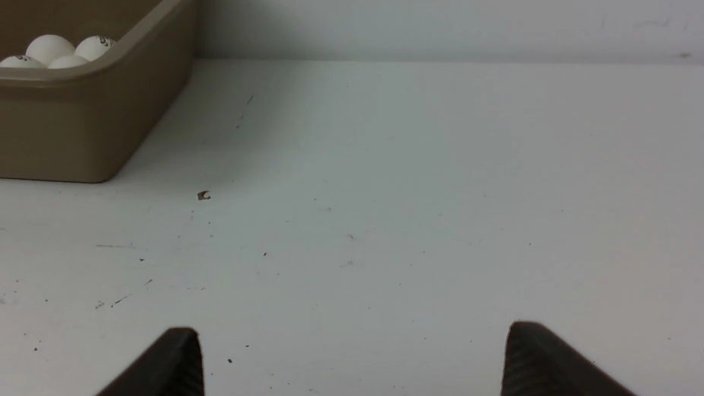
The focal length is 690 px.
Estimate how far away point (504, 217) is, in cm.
40.0
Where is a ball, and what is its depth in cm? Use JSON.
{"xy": [50, 46], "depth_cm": 54.1}
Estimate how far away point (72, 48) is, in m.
0.558
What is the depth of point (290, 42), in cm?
59.6
